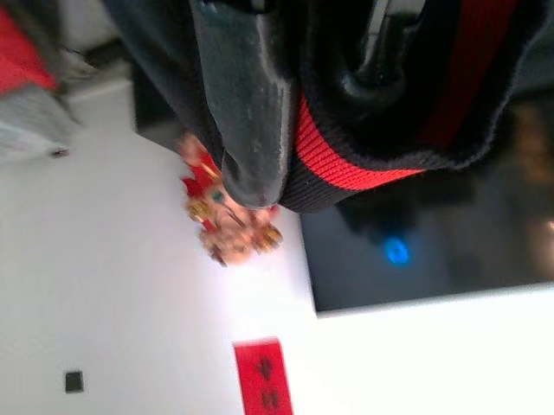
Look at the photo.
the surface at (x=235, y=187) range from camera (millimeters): 90
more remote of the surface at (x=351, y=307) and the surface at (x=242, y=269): surface at (x=242, y=269)
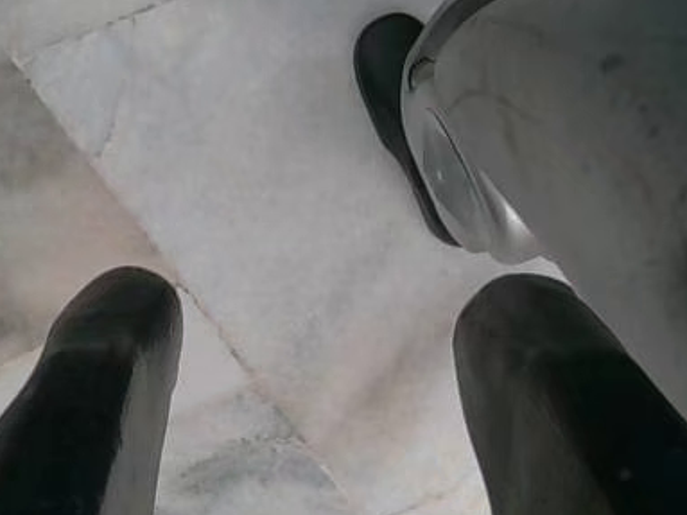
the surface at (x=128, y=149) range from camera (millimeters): 563
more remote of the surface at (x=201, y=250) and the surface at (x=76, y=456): surface at (x=201, y=250)
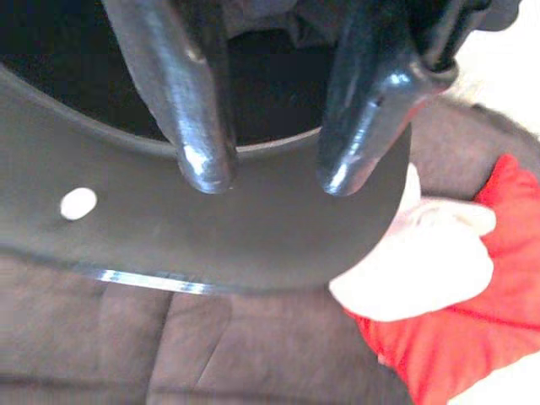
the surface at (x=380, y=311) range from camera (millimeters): 588
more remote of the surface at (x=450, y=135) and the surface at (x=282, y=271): surface at (x=450, y=135)
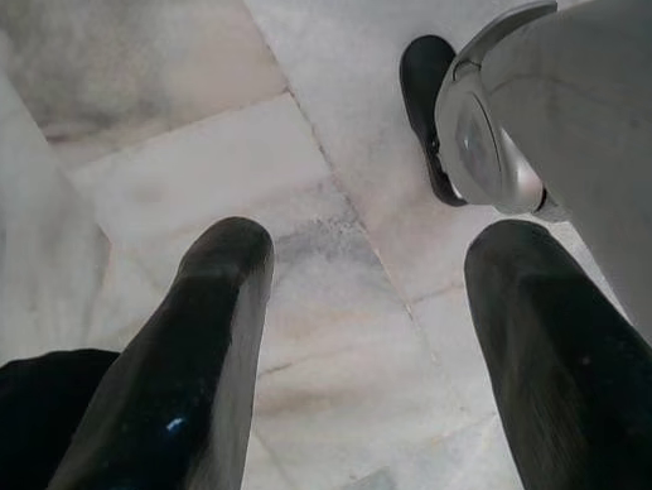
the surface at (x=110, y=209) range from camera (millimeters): 616
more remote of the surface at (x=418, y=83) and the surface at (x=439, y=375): surface at (x=439, y=375)
